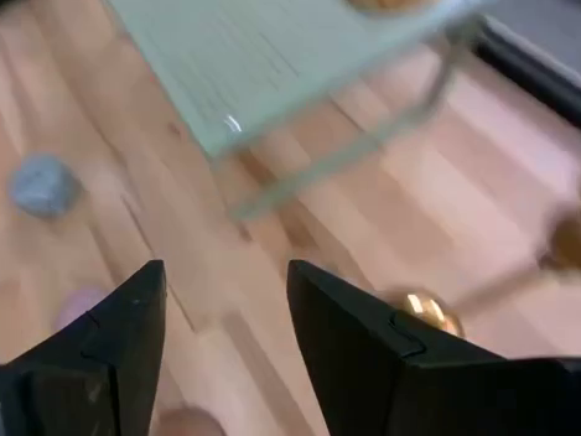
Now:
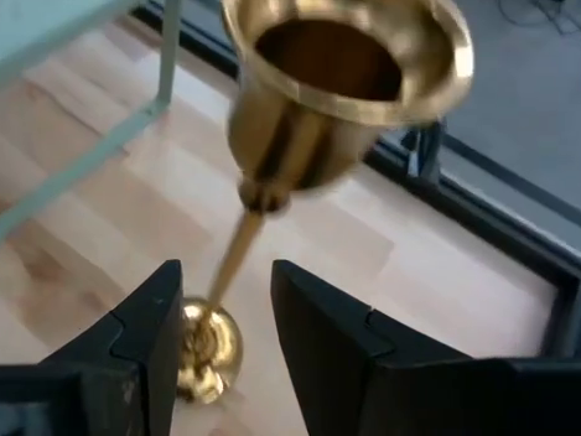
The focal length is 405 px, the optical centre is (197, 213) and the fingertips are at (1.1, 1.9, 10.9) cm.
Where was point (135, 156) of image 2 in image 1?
[393, 157]
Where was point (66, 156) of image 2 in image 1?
[329, 147]
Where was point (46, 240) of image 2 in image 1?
[304, 216]
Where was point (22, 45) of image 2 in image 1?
[340, 73]
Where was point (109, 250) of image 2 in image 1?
[354, 234]
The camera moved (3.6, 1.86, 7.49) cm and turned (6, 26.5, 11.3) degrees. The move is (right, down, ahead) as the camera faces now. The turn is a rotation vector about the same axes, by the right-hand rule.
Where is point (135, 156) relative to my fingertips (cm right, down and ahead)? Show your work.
In image 1: (393, 157)
Lens distortion: small
Corrected for the turn = (393, 157) rotated by (-6, -26.5, -11.3) degrees = (183, 188)
Parallax in x = 183 - 135 = 48 px
Pixels from centre = 183 - 197 = -14 px
Depth = (focal length × move right - pixels from centre × move ahead) / parallax = (405 × 3.6 - (-14) × 7.49) / 48 = (1458 - (-104.86)) / 48 = 1562.86 / 48 = 32.6 cm
Right of the camera = (x - centre x) × depth / focal length = (135 - 197) × 32.6 / 405 = -5.0 cm
Down from the camera = (y - centre y) × depth / focal length = (156 - 213) × 32.6 / 405 = -4.6 cm
From the fingertips = (right, down, depth) - fingertips = (-5.0, -4.6, 32.6) - (1.1, 1.9, 10.9) = (-6.1, -6.5, 21.7) cm
If I closed now, would that point be between the fingertips? no
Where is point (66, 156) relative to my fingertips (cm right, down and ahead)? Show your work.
In image 1: (329, 147)
Lens distortion: small
Corrected for the turn = (329, 147) rotated by (-6, -26.5, -11.3) degrees = (127, 187)
Parallax in x = 127 - 66 = 61 px
Pixels from centre = 127 - 197 = -70 px
Depth = (focal length × move right - pixels from centre × move ahead) / parallax = (405 × 3.6 - (-70) × 7.49) / 61 = (1458 - (-524.3)) / 61 = 1982.3 / 61 = 32.5 cm
Right of the camera = (x - centre x) × depth / focal length = (66 - 197) × 32.5 / 405 = -10.5 cm
Down from the camera = (y - centre y) × depth / focal length = (156 - 213) × 32.5 / 405 = -4.6 cm
From the fingertips = (right, down, depth) - fingertips = (-10.5, -4.6, 32.5) - (1.1, 1.9, 10.9) = (-11.6, -6.5, 21.6) cm
If I closed now, would that point be between the fingertips? no
